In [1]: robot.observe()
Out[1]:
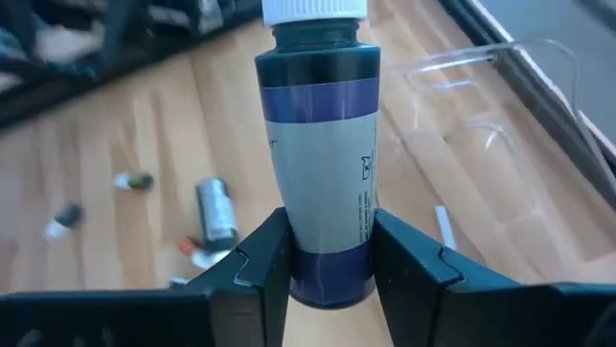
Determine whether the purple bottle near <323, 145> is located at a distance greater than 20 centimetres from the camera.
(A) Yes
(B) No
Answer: B
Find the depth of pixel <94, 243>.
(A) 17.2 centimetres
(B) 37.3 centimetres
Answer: B
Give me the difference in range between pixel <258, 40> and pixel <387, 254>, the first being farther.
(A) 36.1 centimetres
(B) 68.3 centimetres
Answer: A
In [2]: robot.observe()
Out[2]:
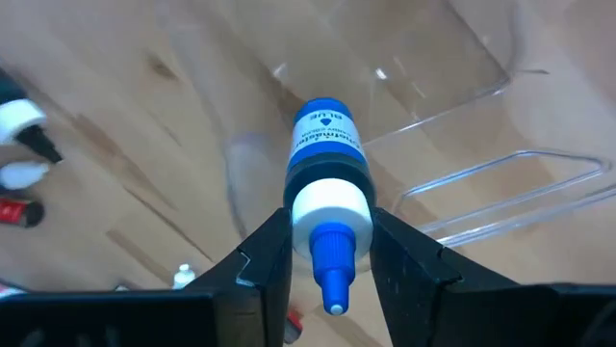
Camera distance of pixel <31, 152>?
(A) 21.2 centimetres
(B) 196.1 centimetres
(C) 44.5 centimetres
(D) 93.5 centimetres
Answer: A
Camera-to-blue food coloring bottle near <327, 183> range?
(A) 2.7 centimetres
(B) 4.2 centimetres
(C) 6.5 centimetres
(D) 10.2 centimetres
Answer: D
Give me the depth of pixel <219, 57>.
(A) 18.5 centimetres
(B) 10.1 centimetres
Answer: A
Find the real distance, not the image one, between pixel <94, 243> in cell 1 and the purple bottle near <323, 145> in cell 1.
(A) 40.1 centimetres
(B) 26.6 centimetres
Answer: A
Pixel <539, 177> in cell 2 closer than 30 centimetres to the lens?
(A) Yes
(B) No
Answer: A
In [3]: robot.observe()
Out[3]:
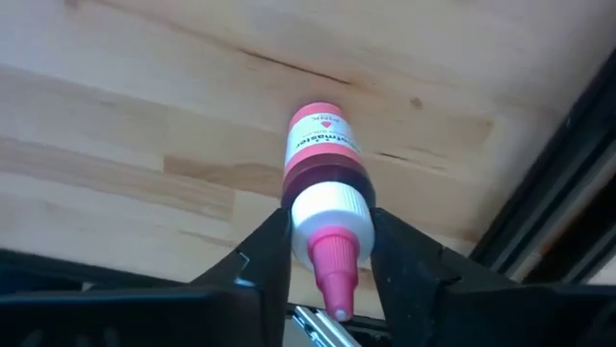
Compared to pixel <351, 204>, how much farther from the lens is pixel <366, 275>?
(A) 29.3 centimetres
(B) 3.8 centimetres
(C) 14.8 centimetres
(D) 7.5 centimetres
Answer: C
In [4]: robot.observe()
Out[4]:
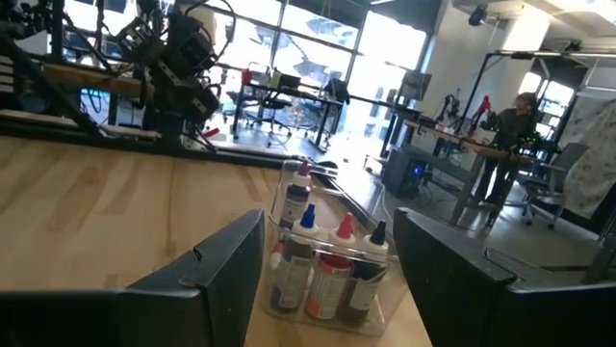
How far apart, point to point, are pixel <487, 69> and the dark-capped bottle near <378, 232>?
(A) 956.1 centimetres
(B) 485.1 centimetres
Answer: B
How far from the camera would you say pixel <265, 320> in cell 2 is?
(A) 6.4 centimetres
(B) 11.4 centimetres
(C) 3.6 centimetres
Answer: A
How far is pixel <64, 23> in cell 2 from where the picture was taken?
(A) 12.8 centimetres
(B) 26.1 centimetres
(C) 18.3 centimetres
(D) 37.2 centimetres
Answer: C
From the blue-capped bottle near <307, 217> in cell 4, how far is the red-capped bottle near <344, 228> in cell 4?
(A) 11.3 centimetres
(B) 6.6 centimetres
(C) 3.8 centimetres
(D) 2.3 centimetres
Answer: C
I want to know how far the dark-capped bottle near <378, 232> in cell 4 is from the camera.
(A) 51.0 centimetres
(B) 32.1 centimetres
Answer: B
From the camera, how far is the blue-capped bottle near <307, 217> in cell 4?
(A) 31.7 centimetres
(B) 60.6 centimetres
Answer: A
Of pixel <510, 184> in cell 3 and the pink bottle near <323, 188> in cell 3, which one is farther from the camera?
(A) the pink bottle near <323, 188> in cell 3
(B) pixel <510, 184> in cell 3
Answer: B
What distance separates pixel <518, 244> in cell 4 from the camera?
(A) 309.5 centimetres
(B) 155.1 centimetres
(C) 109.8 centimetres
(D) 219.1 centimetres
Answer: A
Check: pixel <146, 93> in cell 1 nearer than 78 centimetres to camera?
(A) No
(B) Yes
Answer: B
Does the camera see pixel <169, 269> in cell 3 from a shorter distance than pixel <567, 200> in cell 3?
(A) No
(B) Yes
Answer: A
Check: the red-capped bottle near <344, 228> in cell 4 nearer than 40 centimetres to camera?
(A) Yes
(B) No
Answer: A
